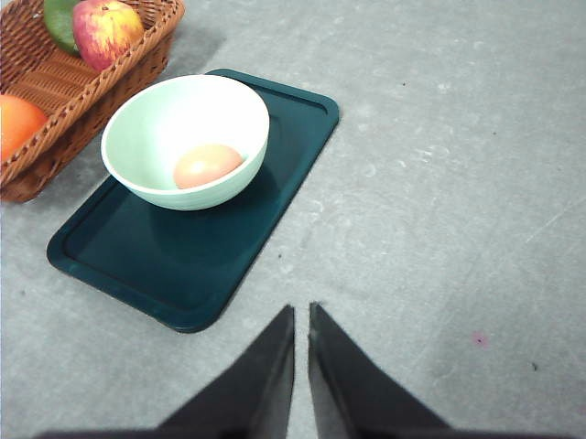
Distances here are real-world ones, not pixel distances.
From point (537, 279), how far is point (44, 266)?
391mm

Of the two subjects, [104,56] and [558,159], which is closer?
[558,159]

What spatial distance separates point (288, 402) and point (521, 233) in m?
0.298

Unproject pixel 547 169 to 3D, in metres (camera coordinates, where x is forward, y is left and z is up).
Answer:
(0.371, -0.219, 0.043)

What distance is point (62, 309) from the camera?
32.1cm

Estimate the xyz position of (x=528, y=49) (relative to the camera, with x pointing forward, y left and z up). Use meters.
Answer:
(0.466, -0.255, 0.189)

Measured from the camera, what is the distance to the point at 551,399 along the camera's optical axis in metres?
0.269

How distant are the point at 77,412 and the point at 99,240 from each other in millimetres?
133

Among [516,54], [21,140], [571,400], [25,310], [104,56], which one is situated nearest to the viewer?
[571,400]

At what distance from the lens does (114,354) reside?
30.0 centimetres

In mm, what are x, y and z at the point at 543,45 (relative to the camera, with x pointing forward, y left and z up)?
(469, -274, 196)

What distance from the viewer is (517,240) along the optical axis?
333mm

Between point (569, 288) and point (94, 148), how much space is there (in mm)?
437

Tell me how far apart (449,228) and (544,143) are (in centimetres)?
13.8

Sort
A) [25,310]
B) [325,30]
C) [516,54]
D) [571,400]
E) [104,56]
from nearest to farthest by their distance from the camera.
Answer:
[571,400] < [25,310] < [104,56] < [516,54] < [325,30]

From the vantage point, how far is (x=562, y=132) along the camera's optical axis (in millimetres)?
395

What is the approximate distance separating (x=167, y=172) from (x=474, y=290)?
0.898 ft

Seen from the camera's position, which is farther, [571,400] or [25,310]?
[25,310]

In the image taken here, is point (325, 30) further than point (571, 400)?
Yes

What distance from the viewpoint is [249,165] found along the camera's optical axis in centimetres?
31.7

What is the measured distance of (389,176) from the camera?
376 millimetres

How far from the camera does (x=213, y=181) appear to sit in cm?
30.9

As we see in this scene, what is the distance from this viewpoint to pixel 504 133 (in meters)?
0.397
